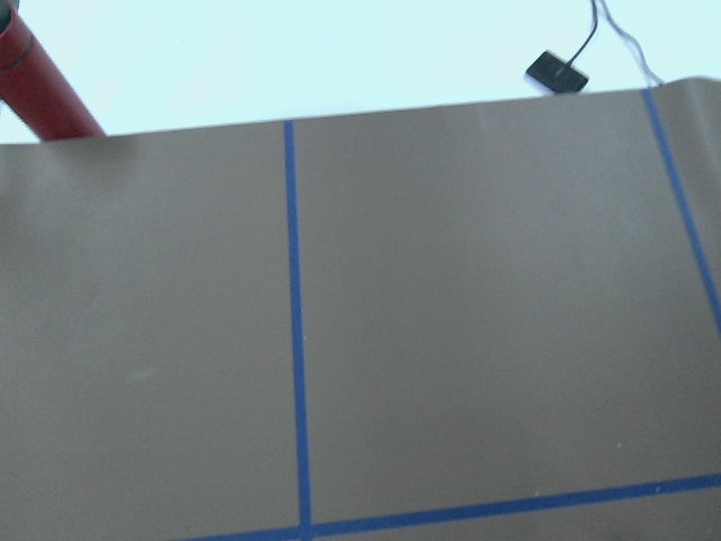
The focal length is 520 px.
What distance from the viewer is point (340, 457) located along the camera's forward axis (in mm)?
412

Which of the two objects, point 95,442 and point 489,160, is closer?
point 95,442

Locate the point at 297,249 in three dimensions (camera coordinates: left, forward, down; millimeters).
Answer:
(57, 474, -21)

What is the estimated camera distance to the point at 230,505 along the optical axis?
400 millimetres

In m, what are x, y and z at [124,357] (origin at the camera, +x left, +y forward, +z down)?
(0.200, 0.442, 0.072)

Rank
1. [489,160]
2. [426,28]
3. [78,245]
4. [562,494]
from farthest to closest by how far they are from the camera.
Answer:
1. [426,28]
2. [489,160]
3. [78,245]
4. [562,494]

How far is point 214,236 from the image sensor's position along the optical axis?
480 millimetres

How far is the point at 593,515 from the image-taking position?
1.295 ft

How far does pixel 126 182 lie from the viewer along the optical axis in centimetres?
49.9

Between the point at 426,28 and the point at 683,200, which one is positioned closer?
the point at 683,200

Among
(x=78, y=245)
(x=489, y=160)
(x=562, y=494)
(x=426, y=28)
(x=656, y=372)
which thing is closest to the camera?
(x=562, y=494)

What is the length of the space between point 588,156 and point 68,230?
19.68 inches

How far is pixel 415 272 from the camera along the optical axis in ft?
1.54

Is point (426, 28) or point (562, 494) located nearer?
point (562, 494)

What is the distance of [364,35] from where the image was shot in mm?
713

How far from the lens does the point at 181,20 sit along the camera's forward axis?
0.71m

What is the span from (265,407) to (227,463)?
0.05 m

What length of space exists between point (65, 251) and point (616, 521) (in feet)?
1.67

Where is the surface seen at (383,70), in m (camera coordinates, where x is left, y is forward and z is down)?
(-0.030, 0.691, -0.267)

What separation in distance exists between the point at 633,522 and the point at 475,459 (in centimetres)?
12.4

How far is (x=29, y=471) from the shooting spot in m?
0.41

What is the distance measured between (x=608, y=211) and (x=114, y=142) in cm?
48.3

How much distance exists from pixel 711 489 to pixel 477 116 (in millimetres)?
383
